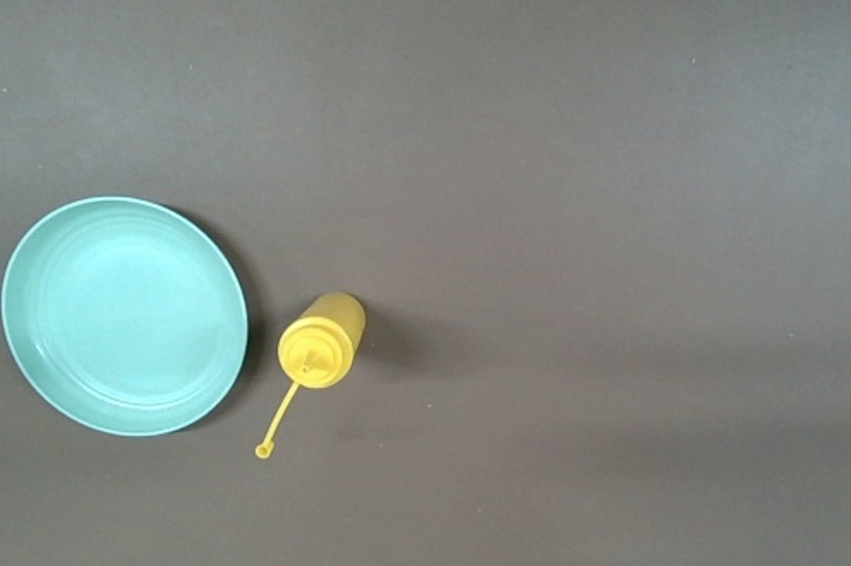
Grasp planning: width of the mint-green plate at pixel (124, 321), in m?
It's about 0.198 metres across.
